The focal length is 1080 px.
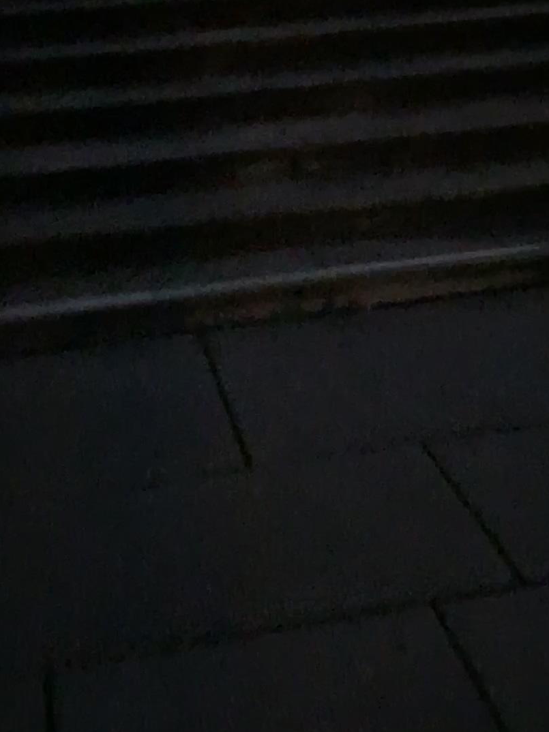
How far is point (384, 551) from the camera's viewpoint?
2.31m

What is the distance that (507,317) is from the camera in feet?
11.4

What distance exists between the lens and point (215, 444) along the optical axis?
274cm

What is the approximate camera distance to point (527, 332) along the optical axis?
335 cm

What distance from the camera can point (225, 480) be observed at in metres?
2.58

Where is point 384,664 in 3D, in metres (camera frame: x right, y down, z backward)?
(0.20, 0.53, -2.01)

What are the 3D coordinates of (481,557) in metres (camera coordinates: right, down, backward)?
(0.43, 0.39, -2.29)

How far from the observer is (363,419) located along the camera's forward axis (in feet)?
9.38

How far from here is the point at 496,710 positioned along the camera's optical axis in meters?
1.90

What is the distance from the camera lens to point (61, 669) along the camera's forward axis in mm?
2009

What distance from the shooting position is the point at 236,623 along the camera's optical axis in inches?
83.3
